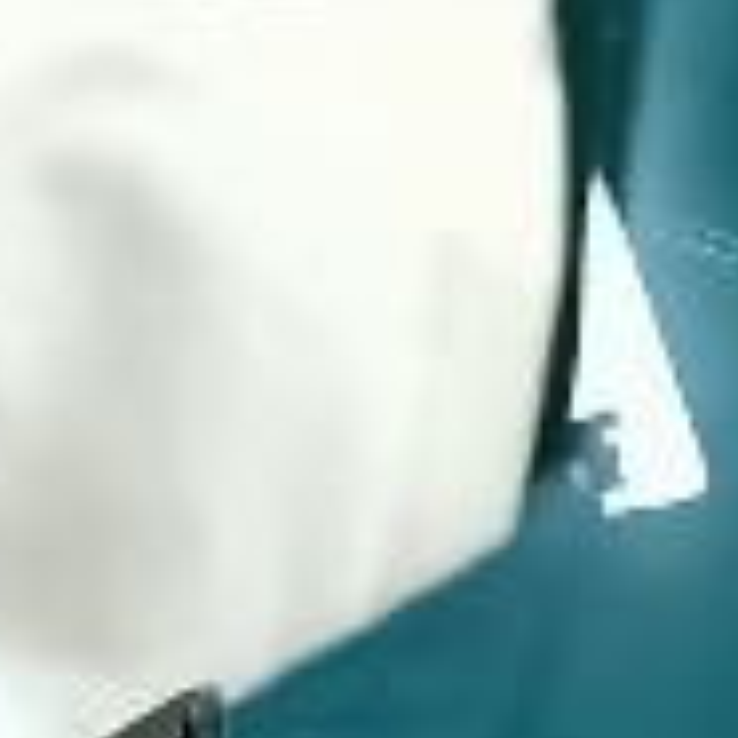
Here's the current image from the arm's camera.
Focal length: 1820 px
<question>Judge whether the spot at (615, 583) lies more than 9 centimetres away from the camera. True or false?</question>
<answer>True</answer>
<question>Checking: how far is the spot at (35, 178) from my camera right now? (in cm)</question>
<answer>The spot at (35, 178) sits about 22.3 centimetres away.</answer>
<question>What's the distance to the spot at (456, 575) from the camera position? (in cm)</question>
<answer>About 22.9 centimetres.</answer>
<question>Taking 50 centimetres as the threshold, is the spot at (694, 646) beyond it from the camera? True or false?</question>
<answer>False</answer>
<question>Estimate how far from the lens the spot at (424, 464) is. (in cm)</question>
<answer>Around 21.4 centimetres.</answer>
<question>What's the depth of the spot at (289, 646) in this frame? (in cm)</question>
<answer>Close to 23.0 centimetres.</answer>
